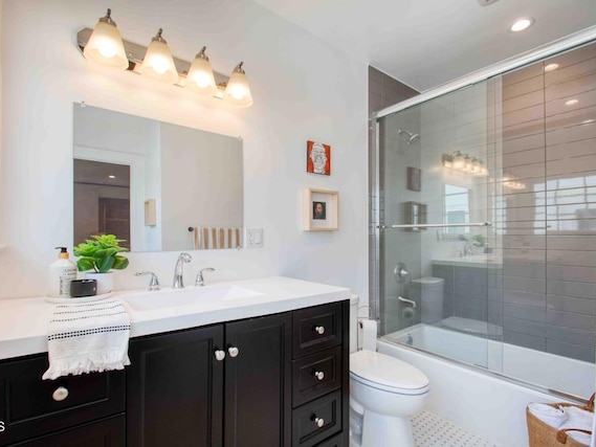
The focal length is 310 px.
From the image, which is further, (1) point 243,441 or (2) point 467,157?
(2) point 467,157

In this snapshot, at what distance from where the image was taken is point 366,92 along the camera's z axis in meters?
2.41

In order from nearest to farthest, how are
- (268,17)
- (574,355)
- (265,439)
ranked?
(265,439), (268,17), (574,355)

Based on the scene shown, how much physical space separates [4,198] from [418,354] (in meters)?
2.31

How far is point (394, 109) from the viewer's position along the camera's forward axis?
2374 millimetres

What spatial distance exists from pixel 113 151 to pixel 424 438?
2.16 m

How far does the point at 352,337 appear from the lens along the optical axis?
186 cm

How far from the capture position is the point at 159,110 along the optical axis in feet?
4.73

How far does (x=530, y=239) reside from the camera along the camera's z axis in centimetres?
239

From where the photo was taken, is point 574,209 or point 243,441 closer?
point 243,441

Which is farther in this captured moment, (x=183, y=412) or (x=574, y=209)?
(x=574, y=209)

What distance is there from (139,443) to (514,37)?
2.95 meters

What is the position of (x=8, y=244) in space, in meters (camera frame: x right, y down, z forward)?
(-1.04, 0.08, 1.11)

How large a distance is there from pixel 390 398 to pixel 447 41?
227 centimetres

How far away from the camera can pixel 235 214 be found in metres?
1.67

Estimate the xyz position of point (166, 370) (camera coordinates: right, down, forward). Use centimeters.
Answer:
(-39, 43, 91)

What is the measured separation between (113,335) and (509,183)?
9.23 ft

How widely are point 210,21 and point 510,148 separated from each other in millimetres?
2382

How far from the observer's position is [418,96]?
7.42 feet

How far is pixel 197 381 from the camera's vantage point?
96cm

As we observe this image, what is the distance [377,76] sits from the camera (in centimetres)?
250

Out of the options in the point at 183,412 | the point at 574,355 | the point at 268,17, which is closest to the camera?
the point at 183,412

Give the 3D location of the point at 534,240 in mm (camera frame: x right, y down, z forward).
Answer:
(1791, 127, 2369)
